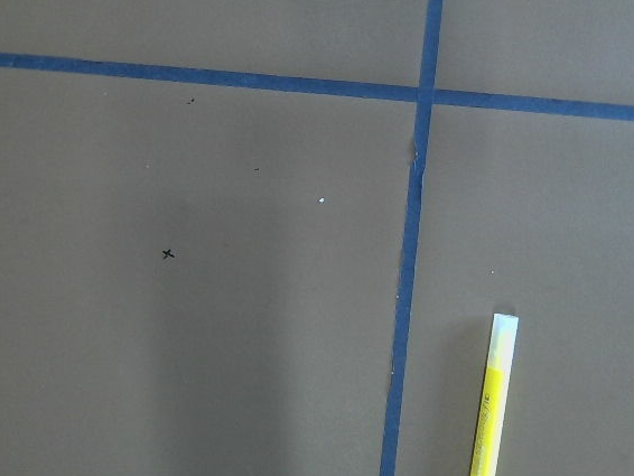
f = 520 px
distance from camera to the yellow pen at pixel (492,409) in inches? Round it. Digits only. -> 14
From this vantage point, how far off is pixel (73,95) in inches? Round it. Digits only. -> 14
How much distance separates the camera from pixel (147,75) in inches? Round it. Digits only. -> 14
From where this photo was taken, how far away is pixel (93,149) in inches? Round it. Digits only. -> 14
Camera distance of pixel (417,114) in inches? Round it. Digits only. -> 14
